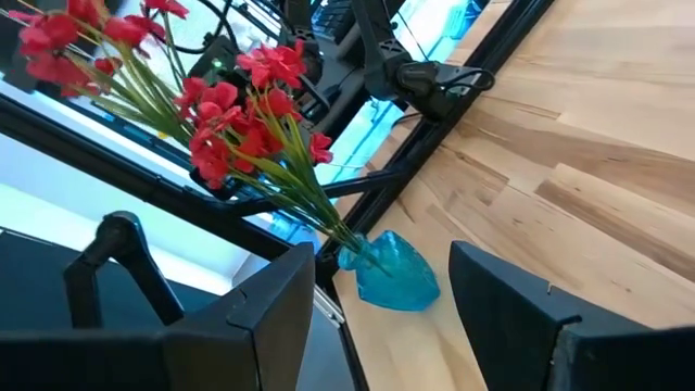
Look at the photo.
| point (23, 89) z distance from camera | 8.6 ft |
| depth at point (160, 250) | 10.9 ft |
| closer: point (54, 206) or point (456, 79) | point (456, 79) |
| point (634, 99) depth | 1.2 ft |
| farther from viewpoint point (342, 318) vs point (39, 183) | point (39, 183) |
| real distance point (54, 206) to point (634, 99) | 12.4 ft |
